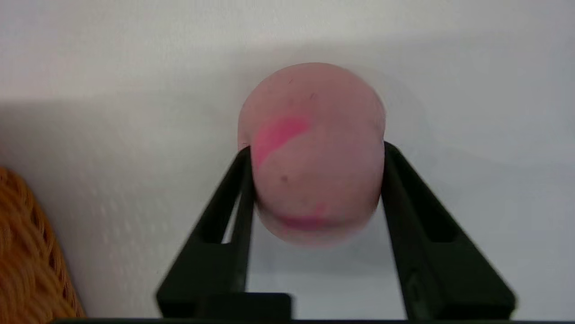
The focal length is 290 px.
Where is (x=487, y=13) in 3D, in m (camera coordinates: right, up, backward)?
(0.110, 0.082, -0.159)

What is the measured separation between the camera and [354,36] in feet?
0.54

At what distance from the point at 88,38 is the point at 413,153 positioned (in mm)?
205

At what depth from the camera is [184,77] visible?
0.17 metres

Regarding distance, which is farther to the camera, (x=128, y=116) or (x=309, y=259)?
(x=309, y=259)

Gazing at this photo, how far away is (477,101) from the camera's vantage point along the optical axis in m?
0.17

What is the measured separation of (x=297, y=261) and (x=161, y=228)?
96 mm

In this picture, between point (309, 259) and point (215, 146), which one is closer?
point (215, 146)

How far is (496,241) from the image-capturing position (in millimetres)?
198

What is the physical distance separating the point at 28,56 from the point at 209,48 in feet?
0.35

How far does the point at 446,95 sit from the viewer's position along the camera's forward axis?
0.17 m

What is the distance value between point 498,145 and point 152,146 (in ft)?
0.71

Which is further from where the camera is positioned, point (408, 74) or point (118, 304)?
point (118, 304)

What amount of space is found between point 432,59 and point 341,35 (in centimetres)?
5.4

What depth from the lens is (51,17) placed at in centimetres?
16.3

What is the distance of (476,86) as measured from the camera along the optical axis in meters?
0.17

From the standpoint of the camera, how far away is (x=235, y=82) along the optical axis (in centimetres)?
17.1

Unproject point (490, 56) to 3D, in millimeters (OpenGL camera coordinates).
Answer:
(116, 60, -165)

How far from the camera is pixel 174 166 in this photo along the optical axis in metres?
0.19

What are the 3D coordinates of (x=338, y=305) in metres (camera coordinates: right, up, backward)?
(0.037, -0.106, -0.215)

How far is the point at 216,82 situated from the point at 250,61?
0.02 metres
